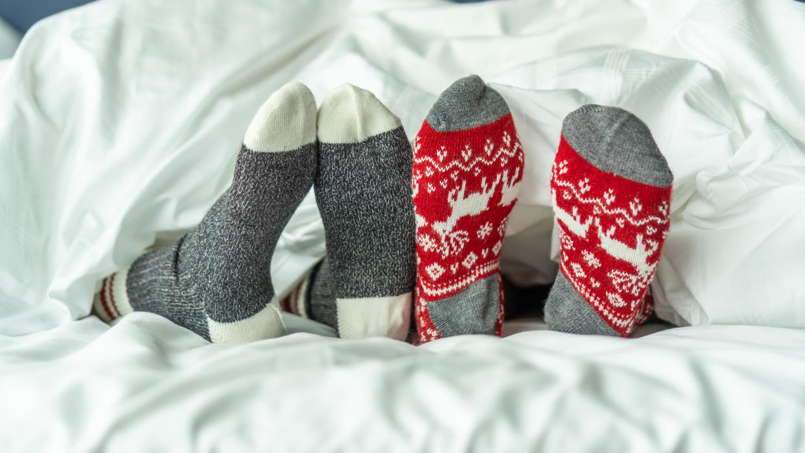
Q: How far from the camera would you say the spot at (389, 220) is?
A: 83.3 centimetres
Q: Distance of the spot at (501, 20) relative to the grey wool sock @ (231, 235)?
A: 43.8 centimetres
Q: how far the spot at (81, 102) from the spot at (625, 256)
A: 58.7 centimetres
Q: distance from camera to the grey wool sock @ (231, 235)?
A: 78.3 centimetres
